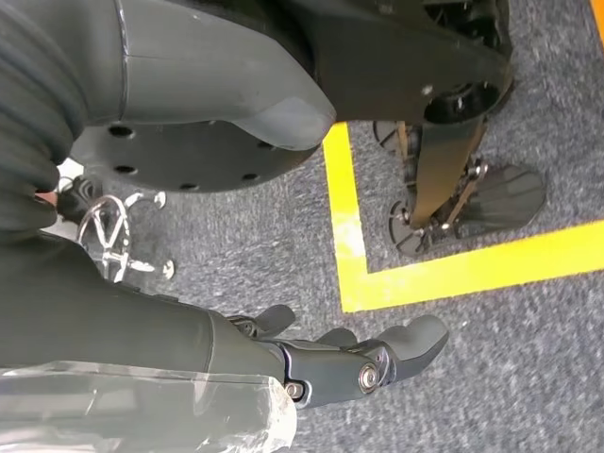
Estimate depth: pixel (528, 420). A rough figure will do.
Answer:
The camera is 0.64 metres from pixel (528, 420).
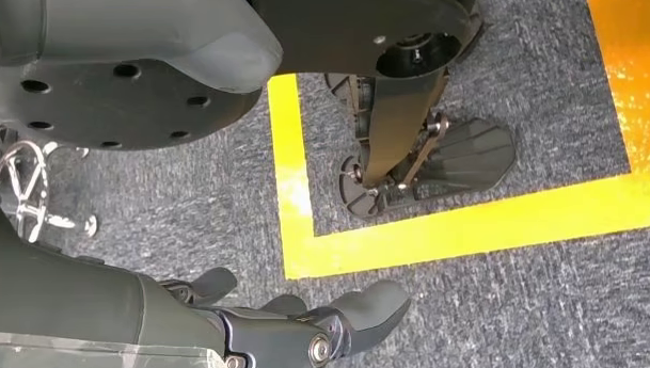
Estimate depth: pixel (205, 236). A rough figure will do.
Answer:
The camera is 1.07 metres from pixel (205, 236).
